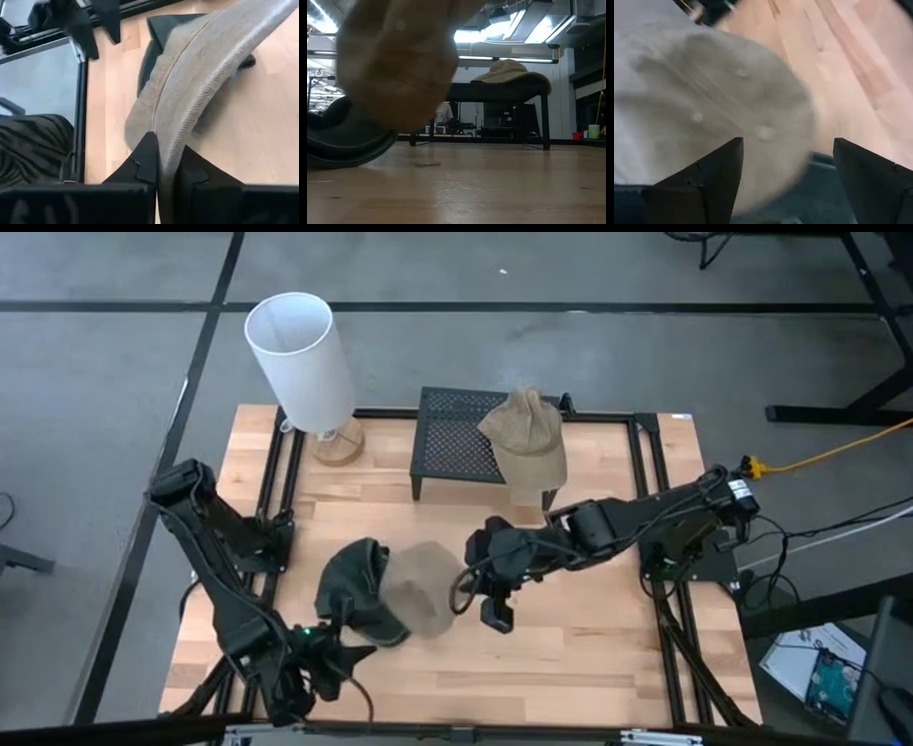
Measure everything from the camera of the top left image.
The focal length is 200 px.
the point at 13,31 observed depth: 59.4 cm
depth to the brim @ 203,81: 7.5 cm
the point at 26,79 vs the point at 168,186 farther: the point at 26,79
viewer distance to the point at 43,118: 67.0 cm
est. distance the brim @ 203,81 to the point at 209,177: 3.4 cm
